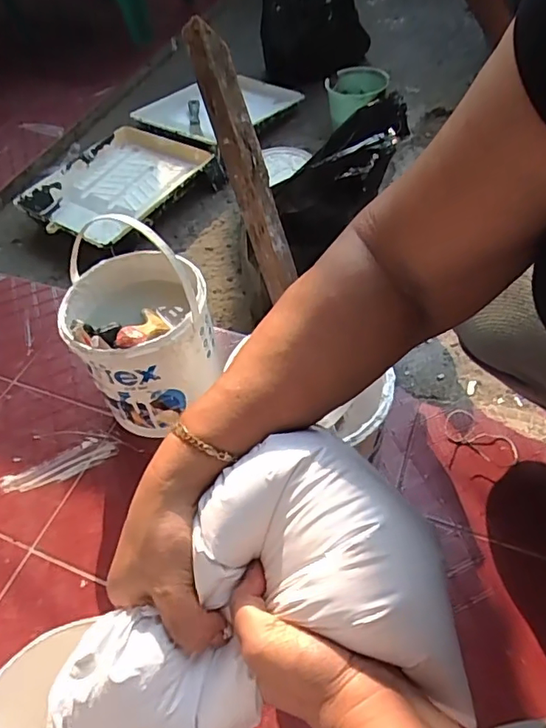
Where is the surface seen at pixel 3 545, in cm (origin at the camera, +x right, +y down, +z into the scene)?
(-33.3, 22.2, 66.8)

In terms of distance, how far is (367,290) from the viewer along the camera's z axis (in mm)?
337

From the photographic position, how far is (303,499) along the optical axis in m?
0.328

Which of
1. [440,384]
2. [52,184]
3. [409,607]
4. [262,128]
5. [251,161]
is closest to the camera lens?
[409,607]

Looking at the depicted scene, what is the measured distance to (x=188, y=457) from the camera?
34.1cm

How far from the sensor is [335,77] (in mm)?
1162

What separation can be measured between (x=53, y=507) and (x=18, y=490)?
0.062 metres

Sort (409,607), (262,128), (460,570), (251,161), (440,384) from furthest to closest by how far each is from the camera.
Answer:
(262,128) → (440,384) → (460,570) → (251,161) → (409,607)

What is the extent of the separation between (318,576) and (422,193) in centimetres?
23.0

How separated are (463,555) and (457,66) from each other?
4.632ft

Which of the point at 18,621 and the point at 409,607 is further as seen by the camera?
the point at 18,621

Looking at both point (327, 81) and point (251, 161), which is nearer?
point (251, 161)

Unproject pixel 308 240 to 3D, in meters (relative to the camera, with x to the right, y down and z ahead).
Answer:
(0.053, -0.188, 0.787)

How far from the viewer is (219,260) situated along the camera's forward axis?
3.304ft

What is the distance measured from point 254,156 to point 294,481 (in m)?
0.364

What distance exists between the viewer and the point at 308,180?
0.630 meters

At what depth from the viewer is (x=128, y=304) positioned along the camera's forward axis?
0.718 m

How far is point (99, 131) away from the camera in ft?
4.216

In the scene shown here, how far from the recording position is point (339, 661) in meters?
0.300

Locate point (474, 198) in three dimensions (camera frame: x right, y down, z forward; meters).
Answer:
(0.110, -0.091, 0.284)

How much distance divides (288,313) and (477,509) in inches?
16.73

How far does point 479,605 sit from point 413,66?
1412mm

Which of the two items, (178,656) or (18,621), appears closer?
(178,656)
